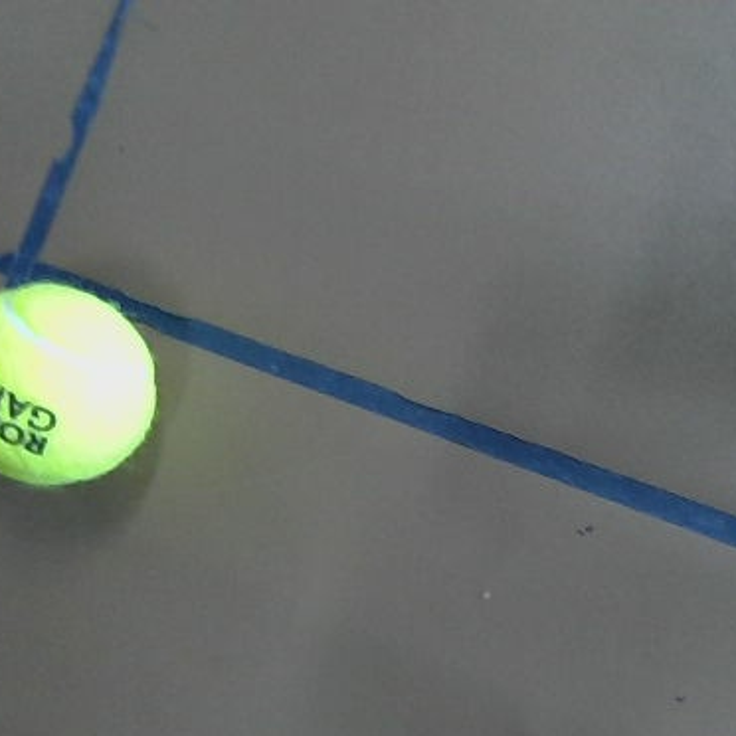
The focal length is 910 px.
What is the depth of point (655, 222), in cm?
32.9
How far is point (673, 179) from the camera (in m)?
0.329
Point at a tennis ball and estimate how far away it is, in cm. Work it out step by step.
Position in the image: (48, 376)
Endpoints: (46, 283), (46, 485)
Size in the image = 485 - 283 = 202 px
Physical size ~ 6.8 cm
Distance = focal length * physical size / size in the image = 910 * 6.8 / 202 = 30.6 cm
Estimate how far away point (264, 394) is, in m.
0.344
